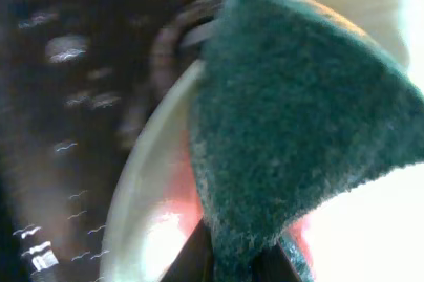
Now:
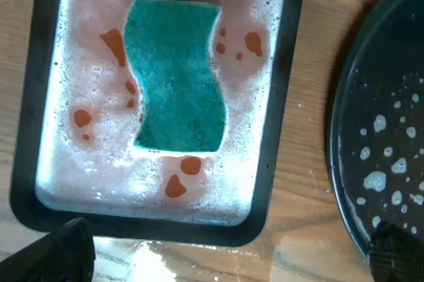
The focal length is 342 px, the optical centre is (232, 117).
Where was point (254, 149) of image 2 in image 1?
out of view
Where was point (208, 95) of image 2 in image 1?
out of view
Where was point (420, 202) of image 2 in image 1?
out of view
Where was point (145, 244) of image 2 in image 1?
out of view
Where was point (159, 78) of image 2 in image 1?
out of view
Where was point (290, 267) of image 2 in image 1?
out of view
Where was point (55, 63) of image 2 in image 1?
out of view
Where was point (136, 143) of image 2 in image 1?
out of view
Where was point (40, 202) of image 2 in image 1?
out of view
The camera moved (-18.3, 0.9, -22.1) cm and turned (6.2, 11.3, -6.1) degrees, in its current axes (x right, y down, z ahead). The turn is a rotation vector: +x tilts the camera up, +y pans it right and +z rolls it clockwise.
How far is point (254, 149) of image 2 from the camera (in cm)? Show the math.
In image 1: out of view, so can't triangulate
Depth by eye: about 29.1 cm
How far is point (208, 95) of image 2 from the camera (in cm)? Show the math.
In image 1: out of view, so can't triangulate
Depth by eye: about 27.4 cm
